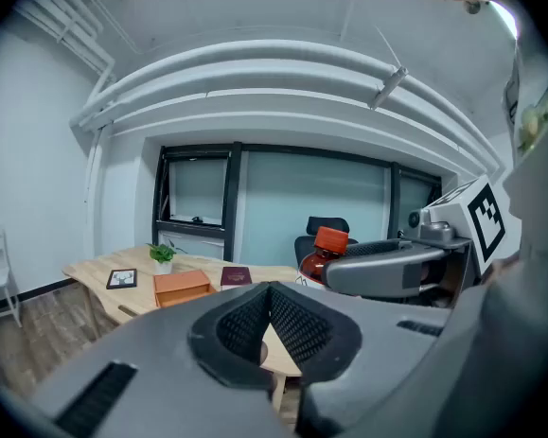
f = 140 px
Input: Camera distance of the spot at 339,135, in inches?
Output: 39.7 inches.
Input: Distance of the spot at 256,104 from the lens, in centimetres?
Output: 96.0 centimetres.
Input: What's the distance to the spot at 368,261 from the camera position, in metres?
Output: 0.096 metres.
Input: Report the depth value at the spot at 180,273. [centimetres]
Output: 60.6 centimetres.
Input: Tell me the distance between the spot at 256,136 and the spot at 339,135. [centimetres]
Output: 71.0 centimetres.
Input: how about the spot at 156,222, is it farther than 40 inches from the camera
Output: Yes.
